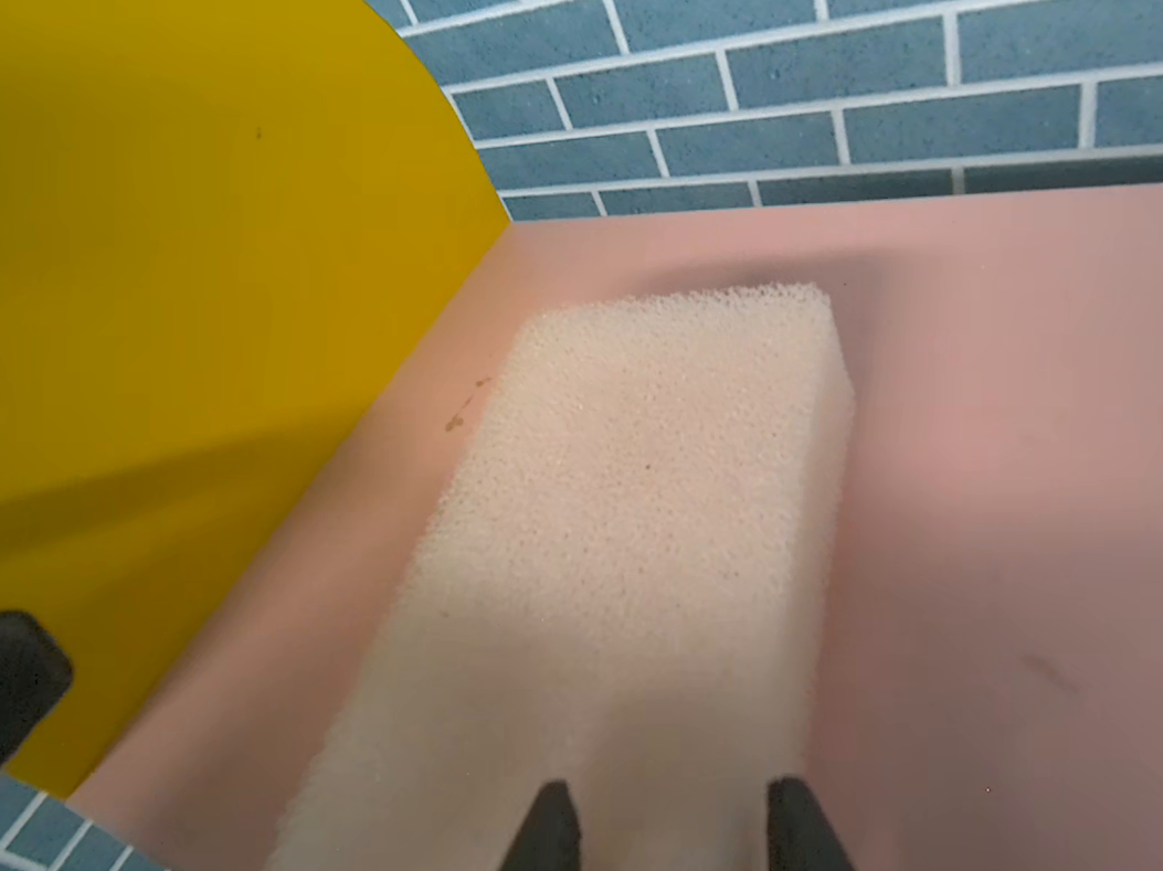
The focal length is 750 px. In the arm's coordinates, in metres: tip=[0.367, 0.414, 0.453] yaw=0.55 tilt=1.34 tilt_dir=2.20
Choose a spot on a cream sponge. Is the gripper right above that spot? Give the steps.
Cream sponge: pixel (596, 640)
Going straight down, the gripper lands at: (662, 830)
Offset right in the picture ≈ -0.011 m
Offset up in the picture ≈ 0.027 m
Picture right, in the arm's axes = (cos(yaw), sin(yaw)) = (cos(0.55), sin(0.55)) = (0.853, 0.523)
Picture up, in the arm's axes = (-sin(yaw), cos(yaw)) = (-0.523, 0.853)
Move = offset right * picture right + offset up * picture up = -0.011 * (0.853, 0.523) + 0.027 * (-0.523, 0.853) = (-0.024, 0.017) m
Goal = tip + move = (0.367, 0.414) + (-0.024, 0.017) = (0.343, 0.431) m
Length of the move = sqrt((-0.024)^2 + 0.017^2) = 0.029 m
Lined up (within 0.02 m)? 0.029 >= 0.02, so no
